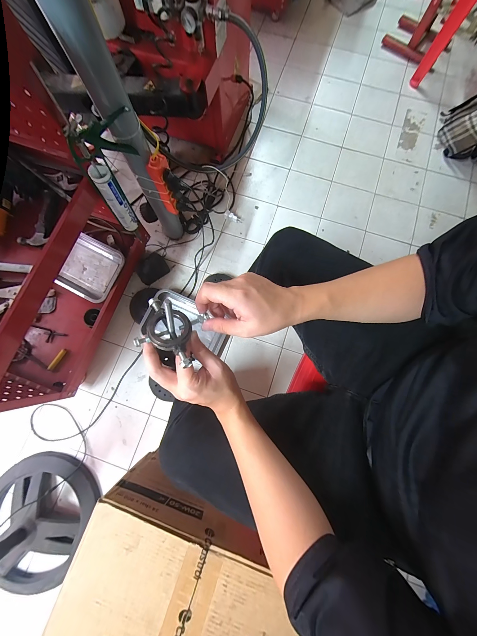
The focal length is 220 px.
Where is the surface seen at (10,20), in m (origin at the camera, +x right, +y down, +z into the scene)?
(-0.704, -0.918, 0.694)

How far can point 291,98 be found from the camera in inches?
46.57

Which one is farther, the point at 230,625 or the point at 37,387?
the point at 37,387

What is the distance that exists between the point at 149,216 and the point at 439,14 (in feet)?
6.264

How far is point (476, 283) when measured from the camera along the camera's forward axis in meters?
0.244

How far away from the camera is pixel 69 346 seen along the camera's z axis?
33.61 inches

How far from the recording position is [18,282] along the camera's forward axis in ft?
1.885

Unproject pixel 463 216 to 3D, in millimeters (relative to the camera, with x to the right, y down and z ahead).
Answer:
(1030, -466, 1030)

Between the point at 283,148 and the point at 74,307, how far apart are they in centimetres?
119.6

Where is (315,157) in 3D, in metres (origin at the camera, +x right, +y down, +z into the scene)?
(0.375, -0.782, 1.096)

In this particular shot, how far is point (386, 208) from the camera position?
3.465ft

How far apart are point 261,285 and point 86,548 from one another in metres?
0.521

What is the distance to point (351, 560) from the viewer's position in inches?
9.23

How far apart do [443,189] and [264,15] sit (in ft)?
4.599

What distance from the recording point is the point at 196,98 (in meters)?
0.737

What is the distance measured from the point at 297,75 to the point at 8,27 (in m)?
1.208

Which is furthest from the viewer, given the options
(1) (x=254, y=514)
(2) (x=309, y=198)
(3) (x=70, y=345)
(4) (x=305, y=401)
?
(2) (x=309, y=198)

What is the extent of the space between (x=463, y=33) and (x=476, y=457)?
2106 millimetres

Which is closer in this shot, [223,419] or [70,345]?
[223,419]

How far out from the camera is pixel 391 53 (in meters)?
1.270

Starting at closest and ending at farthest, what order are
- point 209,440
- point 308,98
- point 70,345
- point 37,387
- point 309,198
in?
1. point 209,440
2. point 37,387
3. point 70,345
4. point 309,198
5. point 308,98

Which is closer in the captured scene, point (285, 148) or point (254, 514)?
point (254, 514)

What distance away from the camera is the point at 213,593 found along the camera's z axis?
35.9 cm
